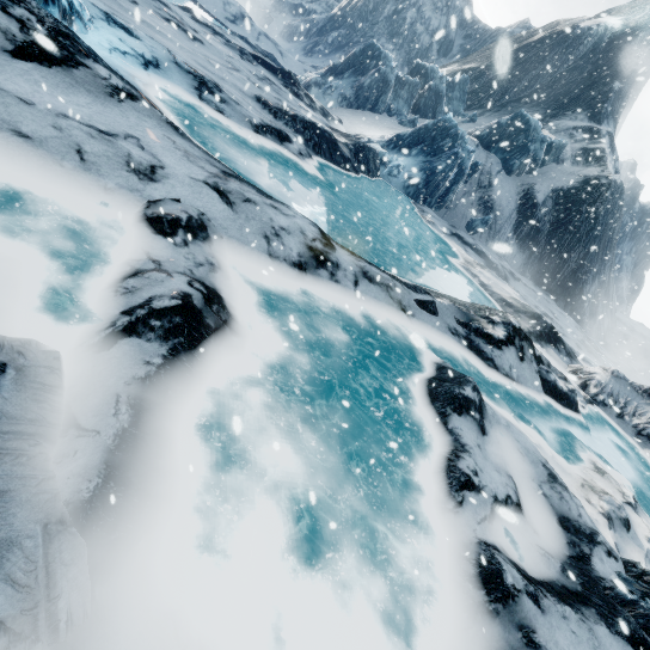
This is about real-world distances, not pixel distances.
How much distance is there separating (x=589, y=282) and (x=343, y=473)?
120ft

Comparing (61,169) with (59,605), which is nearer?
(59,605)

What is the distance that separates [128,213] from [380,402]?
14.7 ft

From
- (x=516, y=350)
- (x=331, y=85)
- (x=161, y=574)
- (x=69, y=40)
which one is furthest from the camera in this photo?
(x=331, y=85)

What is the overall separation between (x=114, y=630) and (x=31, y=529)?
74 cm

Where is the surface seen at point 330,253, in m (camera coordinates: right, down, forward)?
(0.10, -1.46, 7.79)

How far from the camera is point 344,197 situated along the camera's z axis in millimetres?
14904

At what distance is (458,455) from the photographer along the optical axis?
5.30 meters

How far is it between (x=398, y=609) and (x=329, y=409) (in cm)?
220

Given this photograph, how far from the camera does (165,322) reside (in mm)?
3706

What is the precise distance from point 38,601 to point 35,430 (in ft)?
3.32

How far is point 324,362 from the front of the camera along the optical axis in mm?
5614

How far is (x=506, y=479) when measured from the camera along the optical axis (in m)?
5.69

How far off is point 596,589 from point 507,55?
185 ft

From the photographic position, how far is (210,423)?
3700 mm

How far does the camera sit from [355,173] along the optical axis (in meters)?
19.9

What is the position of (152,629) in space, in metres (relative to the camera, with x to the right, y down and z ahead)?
(-1.04, 1.83, 2.32)

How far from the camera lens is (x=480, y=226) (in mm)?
30031

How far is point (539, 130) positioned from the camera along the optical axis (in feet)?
110

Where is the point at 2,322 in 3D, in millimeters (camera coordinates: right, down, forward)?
(-2610, -28, 3061)

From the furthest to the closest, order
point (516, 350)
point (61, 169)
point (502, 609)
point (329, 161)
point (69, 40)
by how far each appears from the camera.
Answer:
1. point (329, 161)
2. point (516, 350)
3. point (69, 40)
4. point (61, 169)
5. point (502, 609)

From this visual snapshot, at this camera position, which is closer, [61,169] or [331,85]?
[61,169]
